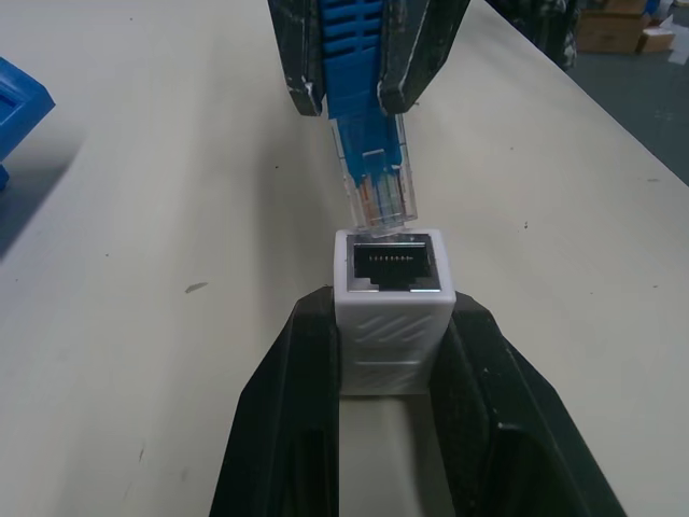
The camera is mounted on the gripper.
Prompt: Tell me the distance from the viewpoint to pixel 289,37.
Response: 78 millimeters.

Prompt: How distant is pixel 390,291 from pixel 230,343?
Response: 50 millimeters.

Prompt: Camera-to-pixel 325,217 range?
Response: 142 millimeters.

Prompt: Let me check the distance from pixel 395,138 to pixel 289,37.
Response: 27 millimeters.

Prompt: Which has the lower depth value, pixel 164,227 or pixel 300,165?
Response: Pixel 164,227.

